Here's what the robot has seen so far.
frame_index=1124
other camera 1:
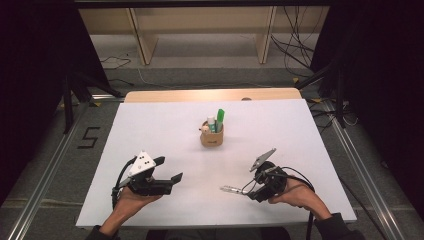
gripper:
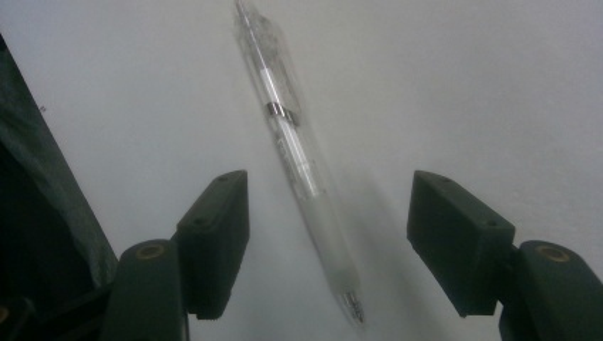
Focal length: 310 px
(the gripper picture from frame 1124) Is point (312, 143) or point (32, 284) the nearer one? Point (312, 143) is closest.
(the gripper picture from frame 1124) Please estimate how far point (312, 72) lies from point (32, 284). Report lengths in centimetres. Roughly 22.0 cm in a straight line.
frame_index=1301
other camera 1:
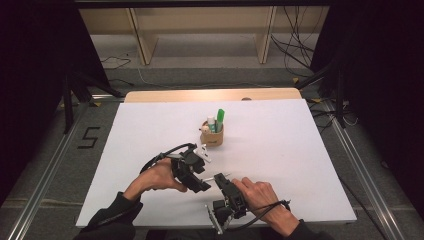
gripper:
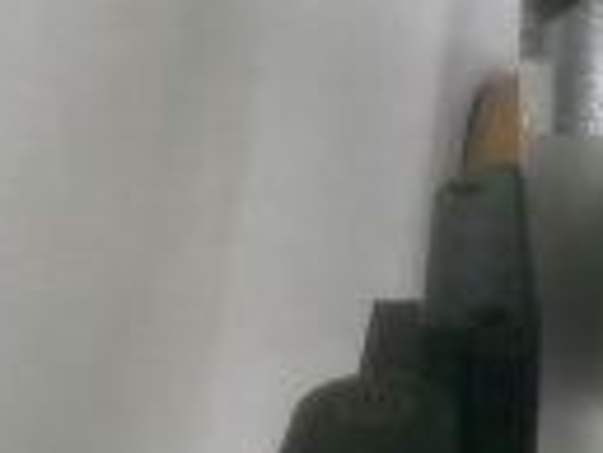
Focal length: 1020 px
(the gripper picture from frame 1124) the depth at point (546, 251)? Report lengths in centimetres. That's 6.3 cm.
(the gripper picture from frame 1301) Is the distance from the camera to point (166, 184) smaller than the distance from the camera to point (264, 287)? Yep.
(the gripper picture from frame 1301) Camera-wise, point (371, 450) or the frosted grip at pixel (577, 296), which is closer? Point (371, 450) is nearer.
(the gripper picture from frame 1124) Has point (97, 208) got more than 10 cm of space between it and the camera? Yep.
